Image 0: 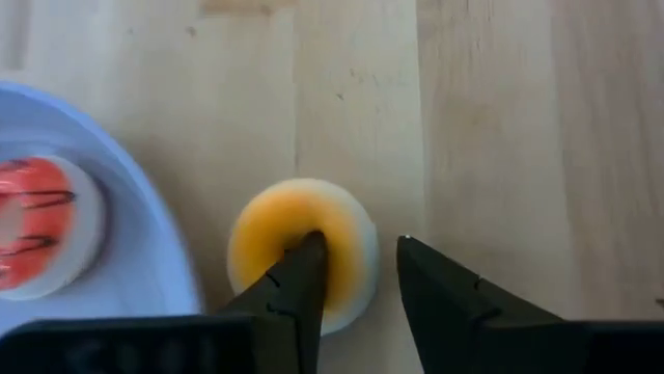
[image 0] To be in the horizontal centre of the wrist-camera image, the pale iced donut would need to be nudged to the right.
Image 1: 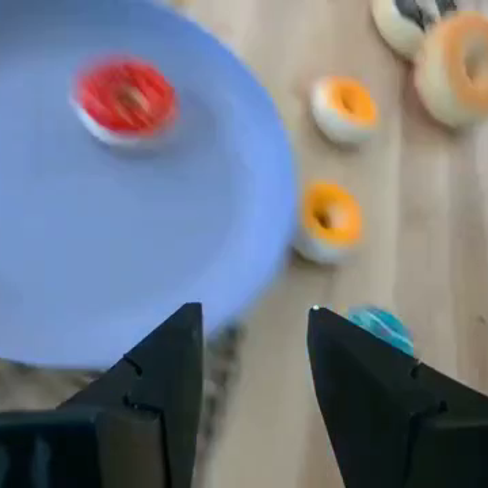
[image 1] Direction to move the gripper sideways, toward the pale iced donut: right.
